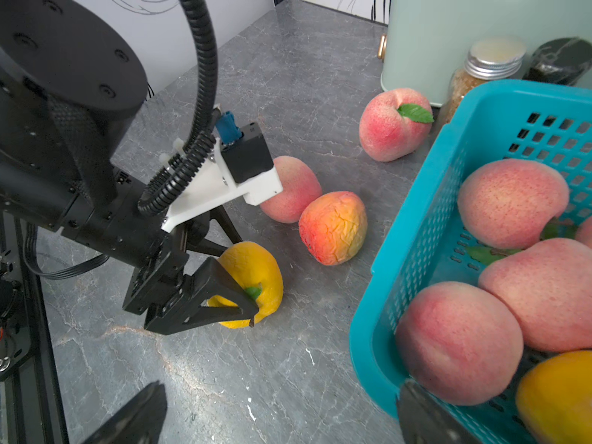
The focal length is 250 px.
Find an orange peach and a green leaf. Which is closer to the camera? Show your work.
Orange peach: at (332, 222), depth ≈ 23.8 cm
Green leaf: at (415, 112), depth ≈ 27.3 cm
Comparison: 23.8 < 27.3
Answer: orange peach
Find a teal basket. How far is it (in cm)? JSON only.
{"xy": [576, 145], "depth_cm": 20.7}
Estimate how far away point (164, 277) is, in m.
0.174
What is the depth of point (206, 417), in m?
0.247
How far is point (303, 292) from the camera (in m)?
0.281
